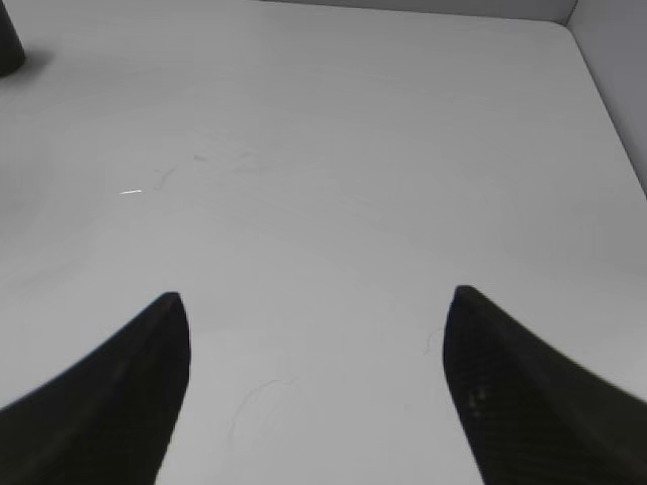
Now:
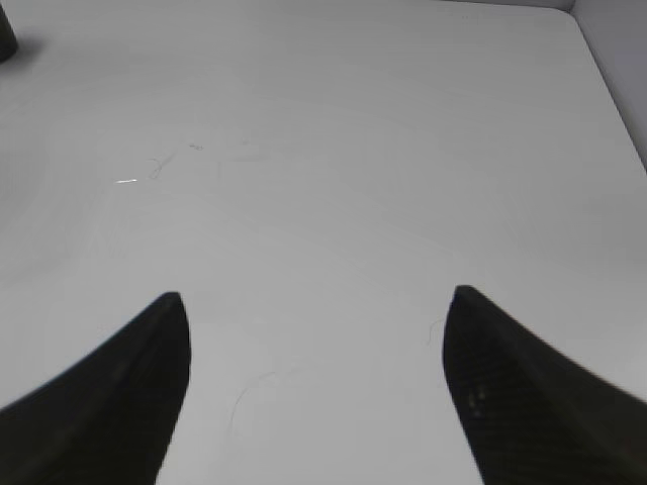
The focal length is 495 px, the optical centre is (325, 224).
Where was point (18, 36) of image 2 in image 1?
[26, 49]
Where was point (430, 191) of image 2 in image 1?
[427, 201]
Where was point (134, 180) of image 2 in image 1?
[138, 191]
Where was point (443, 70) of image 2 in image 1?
[440, 82]
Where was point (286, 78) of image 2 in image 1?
[287, 90]
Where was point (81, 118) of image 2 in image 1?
[86, 130]
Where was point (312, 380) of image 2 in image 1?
[312, 388]
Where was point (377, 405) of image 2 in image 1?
[375, 413]
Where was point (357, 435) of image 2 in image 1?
[355, 442]
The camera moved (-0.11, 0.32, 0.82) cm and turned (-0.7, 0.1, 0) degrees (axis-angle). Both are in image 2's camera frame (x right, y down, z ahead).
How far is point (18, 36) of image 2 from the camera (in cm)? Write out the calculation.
Same point in image 1: (26, 49)
Lens distortion: small
Without the rotation = (26, 49) rotated by (0.7, -0.1, 0) degrees = (23, 42)
Disparity in y = 42 - 36 = 6 px, too small to triangulate
Estimated depth ≈ 53.1 cm
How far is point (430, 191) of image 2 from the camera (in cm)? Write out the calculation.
Same point in image 1: (427, 201)
Lens distortion: small
Without the rotation = (427, 201) rotated by (0.7, -0.1, 0) degrees = (426, 195)
Disparity in x = 426 - 430 = -4 px, too small to triangulate
Estimated depth ≈ 41.9 cm
